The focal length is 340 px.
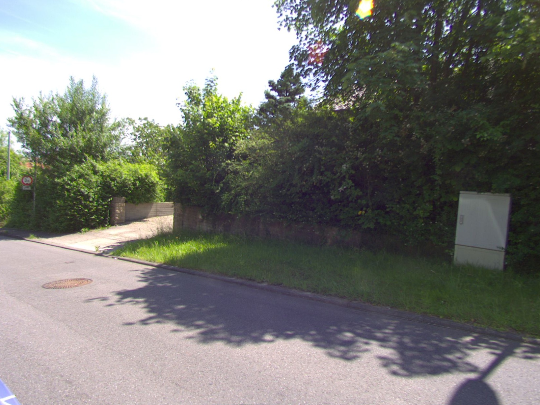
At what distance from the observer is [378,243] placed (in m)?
7.70

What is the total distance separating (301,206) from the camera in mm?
8765

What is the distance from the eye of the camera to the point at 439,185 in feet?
23.2

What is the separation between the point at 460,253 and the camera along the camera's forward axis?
6524 millimetres

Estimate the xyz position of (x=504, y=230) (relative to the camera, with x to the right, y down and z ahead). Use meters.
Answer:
(4.03, 0.47, 6.08)

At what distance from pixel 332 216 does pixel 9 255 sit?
9.50 metres

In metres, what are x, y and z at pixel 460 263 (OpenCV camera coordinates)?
(3.51, 1.10, 6.49)

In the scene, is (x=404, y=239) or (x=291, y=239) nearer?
(x=404, y=239)

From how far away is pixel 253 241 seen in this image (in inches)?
366

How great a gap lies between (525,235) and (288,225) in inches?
196

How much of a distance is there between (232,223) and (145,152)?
50.6 feet

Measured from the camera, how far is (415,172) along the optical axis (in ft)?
22.9

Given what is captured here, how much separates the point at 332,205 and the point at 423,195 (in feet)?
6.76

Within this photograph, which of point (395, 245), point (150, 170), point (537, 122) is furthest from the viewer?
point (150, 170)

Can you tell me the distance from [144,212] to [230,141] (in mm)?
9166

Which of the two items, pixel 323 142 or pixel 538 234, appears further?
pixel 323 142

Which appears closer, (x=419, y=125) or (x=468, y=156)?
(x=468, y=156)

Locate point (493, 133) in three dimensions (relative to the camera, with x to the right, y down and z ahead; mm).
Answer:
(4025, -1205, 6361)

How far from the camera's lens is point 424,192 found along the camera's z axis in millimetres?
7388

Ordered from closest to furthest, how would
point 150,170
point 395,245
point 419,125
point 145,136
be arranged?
point 419,125 < point 395,245 < point 150,170 < point 145,136

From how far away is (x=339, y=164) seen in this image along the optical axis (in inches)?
301

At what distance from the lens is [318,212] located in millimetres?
8593

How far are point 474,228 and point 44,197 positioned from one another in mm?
19101
